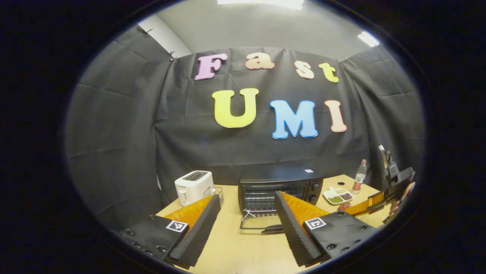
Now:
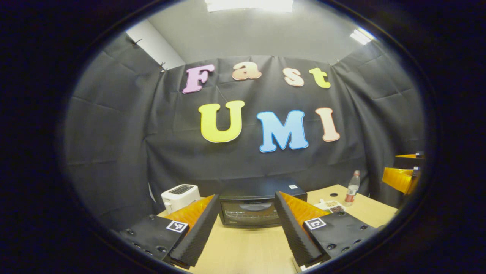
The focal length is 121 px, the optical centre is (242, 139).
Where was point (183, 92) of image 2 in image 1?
[196, 79]
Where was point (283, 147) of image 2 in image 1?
[294, 134]
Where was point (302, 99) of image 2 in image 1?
[312, 91]
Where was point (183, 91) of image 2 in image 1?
[196, 78]
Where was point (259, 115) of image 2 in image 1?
[272, 103]
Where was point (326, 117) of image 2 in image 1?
[335, 109]
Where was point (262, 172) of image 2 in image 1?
[274, 158]
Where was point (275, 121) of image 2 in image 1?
[287, 109]
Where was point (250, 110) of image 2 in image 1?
[263, 98]
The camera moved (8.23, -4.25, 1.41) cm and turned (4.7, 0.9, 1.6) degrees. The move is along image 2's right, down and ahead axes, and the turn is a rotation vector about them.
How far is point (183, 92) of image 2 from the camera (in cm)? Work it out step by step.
In image 1: (196, 79)
Lens distortion: too large to triangulate
Depth: about 92.1 cm
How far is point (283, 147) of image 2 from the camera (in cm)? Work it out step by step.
In image 1: (294, 134)
Lens distortion: small
Without the rotation = (294, 134) rotated by (-4.7, -0.9, -1.6) degrees = (292, 143)
Parallax in x = 292 - 283 = 9 px, too small to triangulate
Depth: about 82.5 cm
